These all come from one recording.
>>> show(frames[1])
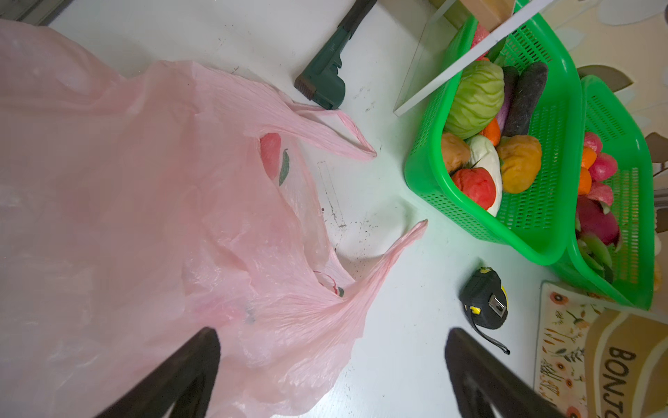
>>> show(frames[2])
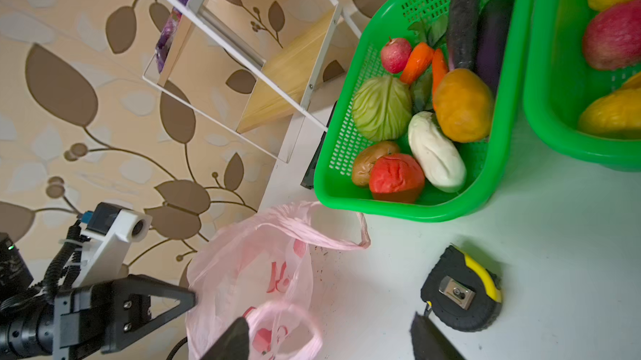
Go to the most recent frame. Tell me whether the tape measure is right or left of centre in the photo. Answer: right
